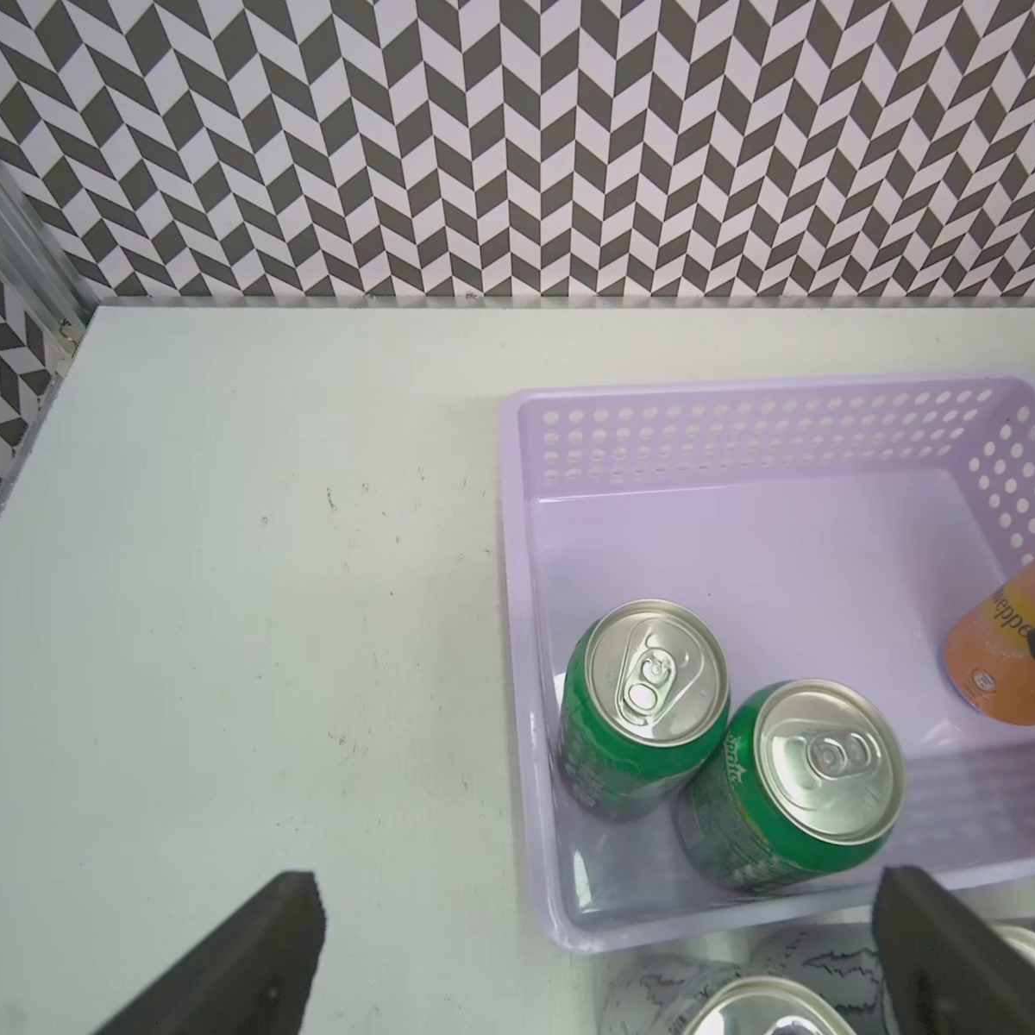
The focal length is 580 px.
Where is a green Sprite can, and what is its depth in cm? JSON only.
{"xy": [643, 702], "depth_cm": 21.2}
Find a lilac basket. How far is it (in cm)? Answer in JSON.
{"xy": [822, 508], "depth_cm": 40.0}
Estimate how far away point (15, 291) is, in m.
0.427
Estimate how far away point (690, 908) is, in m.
0.276
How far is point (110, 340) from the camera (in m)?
0.446
